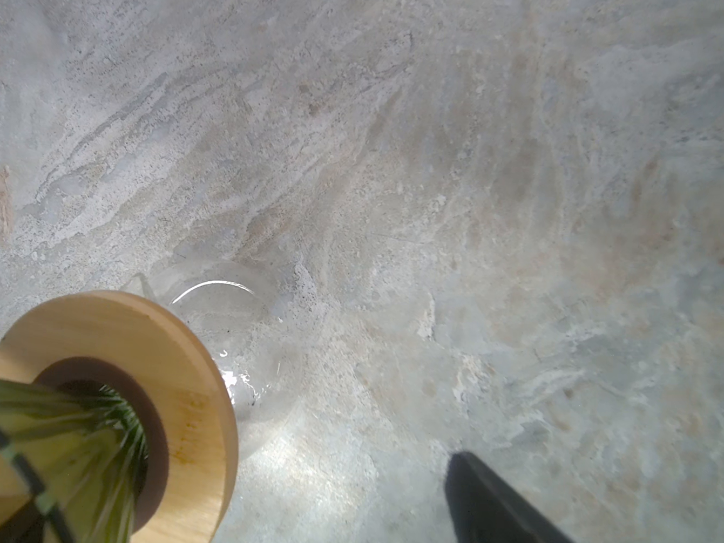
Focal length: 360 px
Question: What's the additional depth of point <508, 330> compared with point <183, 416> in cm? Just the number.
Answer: 12

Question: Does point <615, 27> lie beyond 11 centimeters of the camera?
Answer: Yes.

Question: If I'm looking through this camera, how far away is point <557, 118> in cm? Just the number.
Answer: 22

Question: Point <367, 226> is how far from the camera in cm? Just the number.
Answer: 23

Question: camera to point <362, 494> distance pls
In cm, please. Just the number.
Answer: 23

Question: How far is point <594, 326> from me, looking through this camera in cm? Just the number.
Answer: 23

